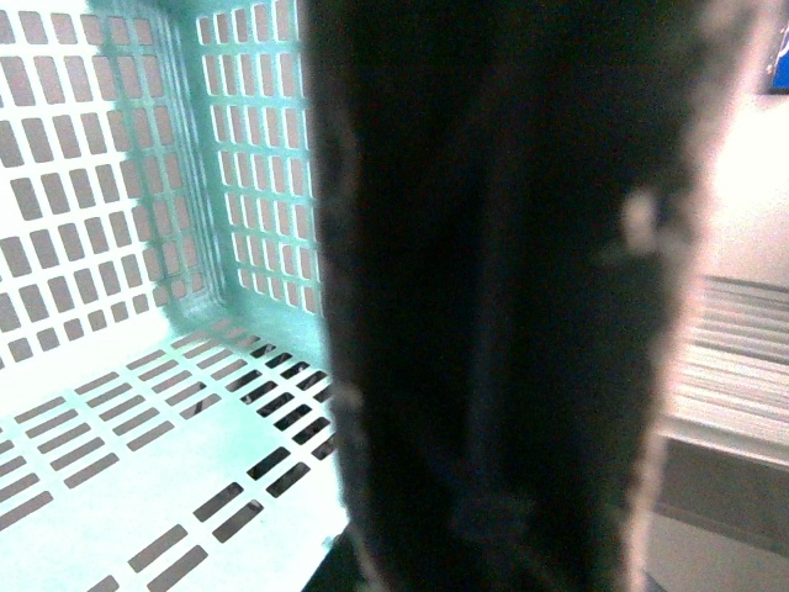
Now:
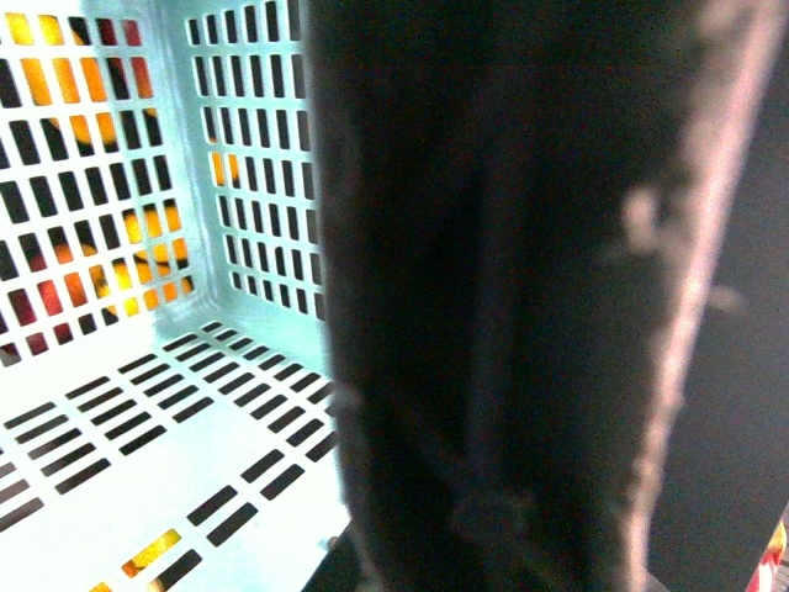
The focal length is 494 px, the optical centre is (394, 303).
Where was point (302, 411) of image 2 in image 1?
[308, 409]
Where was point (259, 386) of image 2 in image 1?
[266, 384]
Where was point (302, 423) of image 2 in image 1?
[308, 421]
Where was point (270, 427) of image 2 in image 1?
[277, 424]
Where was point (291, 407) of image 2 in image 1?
[298, 405]
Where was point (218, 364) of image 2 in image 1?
[226, 361]
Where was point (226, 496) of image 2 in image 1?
[232, 493]
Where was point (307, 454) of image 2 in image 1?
[313, 452]
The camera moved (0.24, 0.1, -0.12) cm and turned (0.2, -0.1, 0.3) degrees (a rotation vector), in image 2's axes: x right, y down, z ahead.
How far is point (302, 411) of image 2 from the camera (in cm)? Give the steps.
Match in image 1: (308, 409)
Lens distortion: small
Without the rotation = (308, 409) rotated by (-0.2, 0.1, -0.3) degrees = (309, 411)
Parallax in x = 309 - 302 = 7 px, too small to triangulate
Estimated depth: about 27.0 cm
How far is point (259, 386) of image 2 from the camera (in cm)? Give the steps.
Match in image 1: (266, 384)
Lens distortion: small
Without the rotation = (266, 384) rotated by (-0.2, 0.1, -0.3) degrees = (267, 386)
Parallax in x = 267 - 259 = 8 px, too small to triangulate
Estimated depth: about 28.7 cm
